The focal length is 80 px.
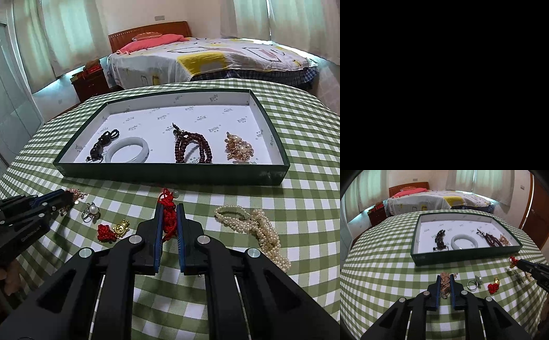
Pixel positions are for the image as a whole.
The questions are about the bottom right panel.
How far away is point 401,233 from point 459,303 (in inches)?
10.40

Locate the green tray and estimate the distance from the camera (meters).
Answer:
(465,256), 0.156 meters

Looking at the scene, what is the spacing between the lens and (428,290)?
0.083 meters

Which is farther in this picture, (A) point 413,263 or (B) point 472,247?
(B) point 472,247

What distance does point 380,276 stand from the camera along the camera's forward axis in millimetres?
128

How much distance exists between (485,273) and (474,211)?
0.499 m

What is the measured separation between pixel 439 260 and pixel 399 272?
8.4cm

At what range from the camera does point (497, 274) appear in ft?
0.473

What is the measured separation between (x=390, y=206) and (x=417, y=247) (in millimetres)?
1816

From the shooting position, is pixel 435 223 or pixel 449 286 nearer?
pixel 449 286

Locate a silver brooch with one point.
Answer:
[518, 276]

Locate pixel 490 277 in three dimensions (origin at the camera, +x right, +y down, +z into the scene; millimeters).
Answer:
(91, 41, 141)

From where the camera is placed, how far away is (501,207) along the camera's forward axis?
112.0 centimetres

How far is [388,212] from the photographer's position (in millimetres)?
1452

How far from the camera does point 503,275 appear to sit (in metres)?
0.142

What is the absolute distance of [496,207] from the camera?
118.1cm

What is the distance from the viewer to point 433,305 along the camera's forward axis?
6.2 centimetres

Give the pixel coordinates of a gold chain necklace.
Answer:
[444,285]

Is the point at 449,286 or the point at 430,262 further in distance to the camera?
the point at 430,262

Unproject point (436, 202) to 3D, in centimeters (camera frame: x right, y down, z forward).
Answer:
(-7.1, -40.8, 49.3)
